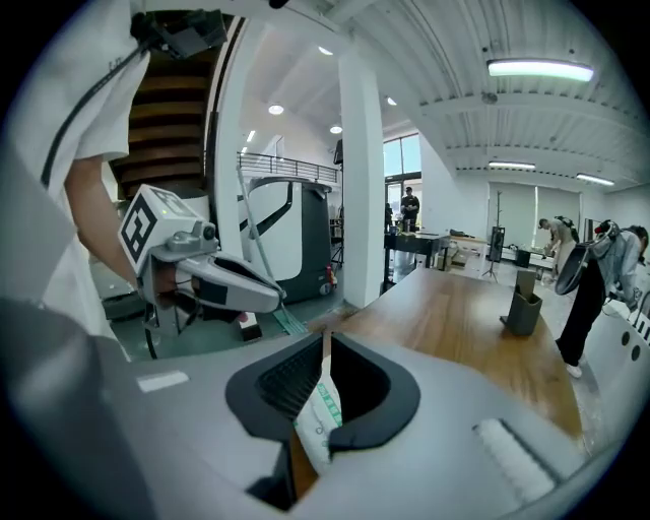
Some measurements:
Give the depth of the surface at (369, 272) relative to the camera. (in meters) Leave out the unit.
1.10
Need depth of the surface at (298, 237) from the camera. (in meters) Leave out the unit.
1.18
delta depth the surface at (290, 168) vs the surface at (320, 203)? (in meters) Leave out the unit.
4.82
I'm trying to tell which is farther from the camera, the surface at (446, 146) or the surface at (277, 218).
surface at (446, 146)
